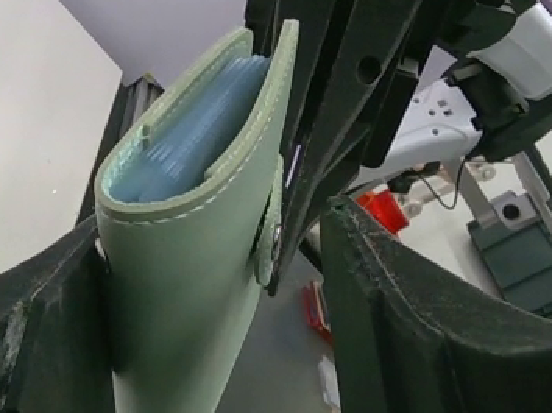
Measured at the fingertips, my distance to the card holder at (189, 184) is 0.038 metres.
